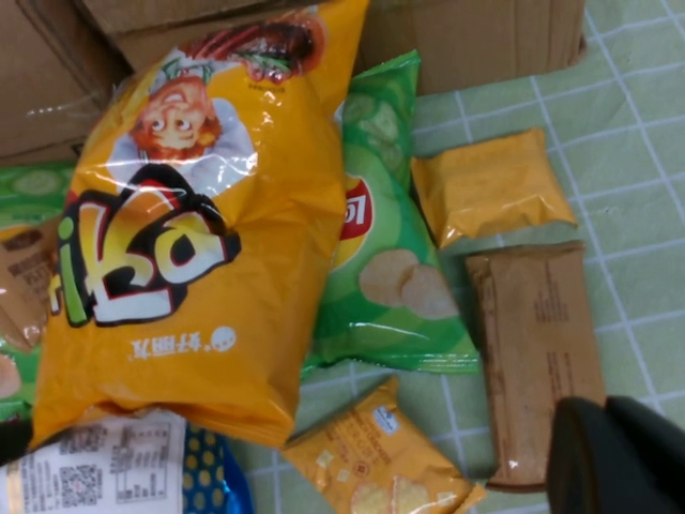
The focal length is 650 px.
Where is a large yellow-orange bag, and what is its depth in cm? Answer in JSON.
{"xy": [200, 225], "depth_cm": 29.1}
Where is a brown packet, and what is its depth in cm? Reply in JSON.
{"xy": [541, 359], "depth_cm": 32.2}
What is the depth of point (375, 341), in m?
0.323
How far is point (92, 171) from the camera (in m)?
0.298
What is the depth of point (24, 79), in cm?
38.2
